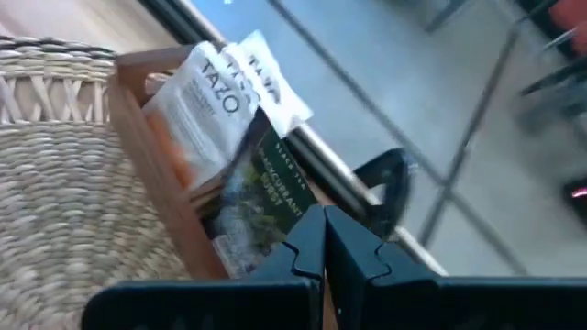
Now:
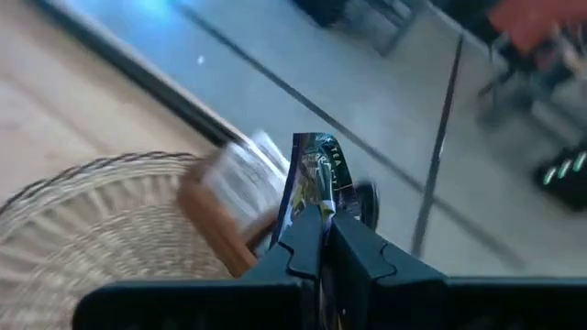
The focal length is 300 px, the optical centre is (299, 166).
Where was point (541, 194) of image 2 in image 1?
[566, 209]
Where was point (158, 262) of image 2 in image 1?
[58, 209]
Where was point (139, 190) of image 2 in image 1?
[58, 97]
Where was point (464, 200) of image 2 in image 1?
[483, 202]
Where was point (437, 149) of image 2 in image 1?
[465, 143]
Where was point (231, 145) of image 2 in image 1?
[200, 43]
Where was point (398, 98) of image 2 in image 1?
[435, 81]
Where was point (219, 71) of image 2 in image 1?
[246, 17]
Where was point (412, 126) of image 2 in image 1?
[443, 114]
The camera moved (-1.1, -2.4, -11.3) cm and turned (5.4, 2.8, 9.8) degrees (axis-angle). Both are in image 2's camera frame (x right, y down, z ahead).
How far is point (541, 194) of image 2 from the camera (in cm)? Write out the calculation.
Same point in image 1: (566, 209)
Lens distortion: small
Corrected for the turn = (566, 209) rotated by (-5.4, -2.8, -9.8) degrees = (549, 192)
Shift in x = 549 - 541 = 8 px, too small to triangulate
Depth ≈ 268.1 cm
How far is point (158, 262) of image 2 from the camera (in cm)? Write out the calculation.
Same point in image 1: (58, 209)
Lens distortion: small
Corrected for the turn = (58, 209) rotated by (-5.4, -2.8, -9.8) degrees = (41, 286)
Shift in x = 41 - 158 = -117 px
Pixels from centre = 41 - 299 = -258 px
Depth = (focal length · move right - pixels from centre · move ahead) / shift = (300 · (-1.1) - (-258) · (-11.3)) / (-117) = (-330 - 2915.4) / (-117) = -3245.4 / (-117) = 27.7 cm
